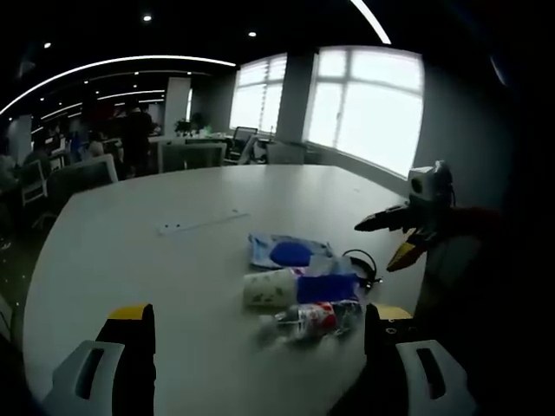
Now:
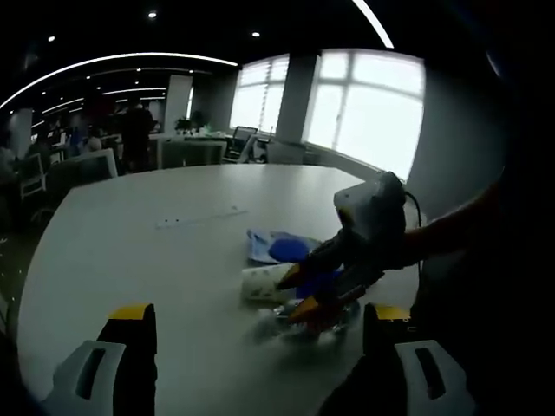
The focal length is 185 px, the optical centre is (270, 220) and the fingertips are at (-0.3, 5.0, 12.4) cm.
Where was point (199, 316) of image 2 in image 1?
[202, 322]
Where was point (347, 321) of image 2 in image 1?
[348, 323]
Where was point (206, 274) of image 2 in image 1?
[208, 280]
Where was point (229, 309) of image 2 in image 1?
[231, 315]
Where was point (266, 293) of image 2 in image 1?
[267, 298]
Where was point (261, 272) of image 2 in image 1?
[262, 278]
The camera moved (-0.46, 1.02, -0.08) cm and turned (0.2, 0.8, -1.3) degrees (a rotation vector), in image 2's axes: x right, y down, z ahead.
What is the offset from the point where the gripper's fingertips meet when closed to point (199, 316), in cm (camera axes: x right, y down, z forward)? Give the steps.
Same point in image 1: (202, 322)
Lens distortion: too large to triangulate
Estimated depth ≈ 26.3 cm
Right of the camera ≈ -11.7 cm
Down from the camera ≈ 16.2 cm
Offset = (right, down, depth) − fingertips = (-11.7, 16.2, 26.3) − (-0.3, 5.0, 12.4) = (-11.4, 11.2, 13.9) cm
Between the fingers? no
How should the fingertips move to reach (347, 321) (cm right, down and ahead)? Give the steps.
Same point in image 1: (348, 323)
Lens distortion: too large to triangulate
Estimated depth ≈ 28.5 cm
Right of the camera ≈ 14.4 cm
Down from the camera ≈ 18.9 cm
Offset = (right, down, depth) − fingertips = (14.4, 18.9, 28.5) − (-0.3, 5.0, 12.4) = (14.7, 13.9, 16.1) cm
Between the fingers? no
